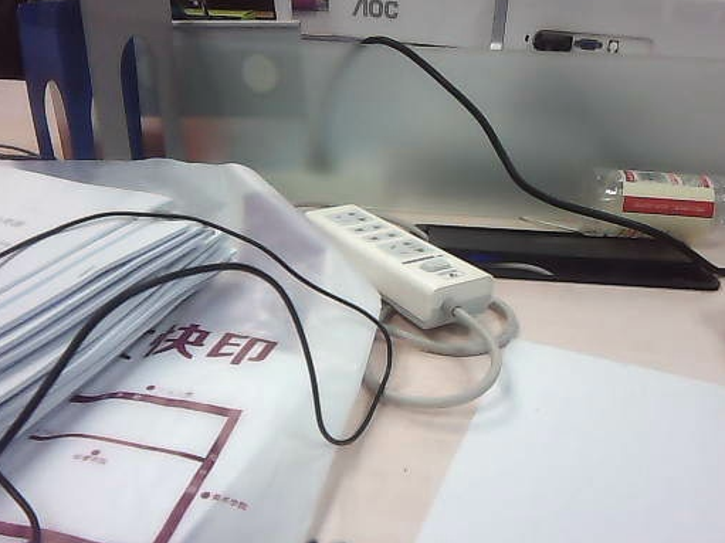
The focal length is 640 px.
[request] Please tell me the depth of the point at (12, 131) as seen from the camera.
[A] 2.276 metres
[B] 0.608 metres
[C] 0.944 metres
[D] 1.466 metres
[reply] C
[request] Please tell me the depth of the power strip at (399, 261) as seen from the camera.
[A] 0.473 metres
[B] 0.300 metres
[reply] A
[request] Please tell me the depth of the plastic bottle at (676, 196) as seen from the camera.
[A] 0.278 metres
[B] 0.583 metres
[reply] B
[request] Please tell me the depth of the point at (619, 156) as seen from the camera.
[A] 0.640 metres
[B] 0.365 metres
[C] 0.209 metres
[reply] A
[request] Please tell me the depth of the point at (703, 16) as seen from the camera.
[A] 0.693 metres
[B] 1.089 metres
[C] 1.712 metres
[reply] A
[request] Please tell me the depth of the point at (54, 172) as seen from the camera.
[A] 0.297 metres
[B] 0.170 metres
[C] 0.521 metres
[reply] C
